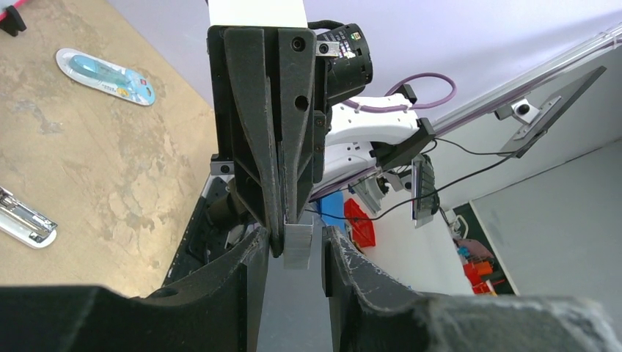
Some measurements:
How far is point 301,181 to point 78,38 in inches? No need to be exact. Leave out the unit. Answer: 23
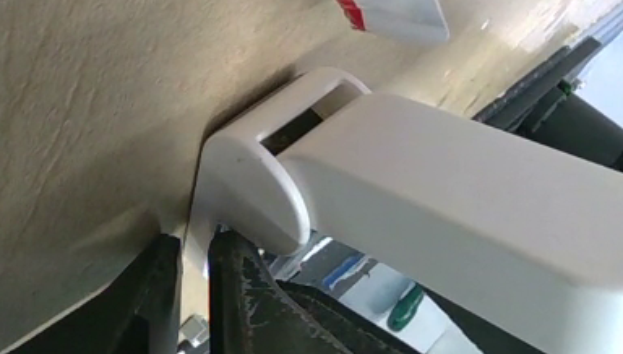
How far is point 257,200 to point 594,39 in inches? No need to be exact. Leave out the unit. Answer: 20
